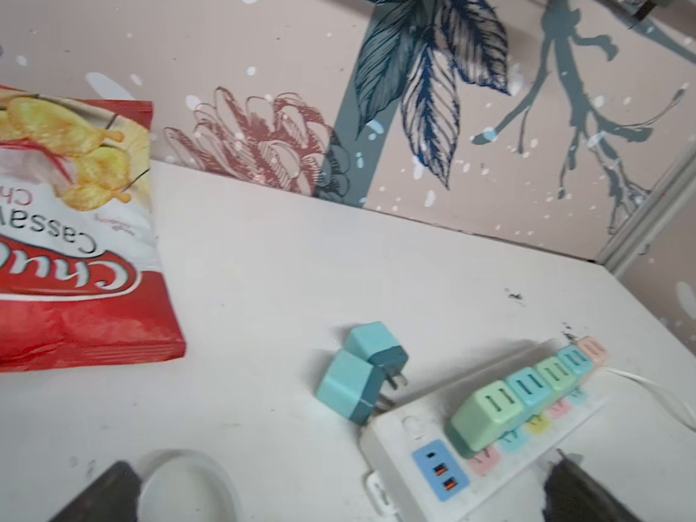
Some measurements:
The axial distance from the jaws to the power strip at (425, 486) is 11.6cm.
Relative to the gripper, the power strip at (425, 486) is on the right.
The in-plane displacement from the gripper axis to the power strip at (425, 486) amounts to 6.0cm to the right and 17.1cm down.
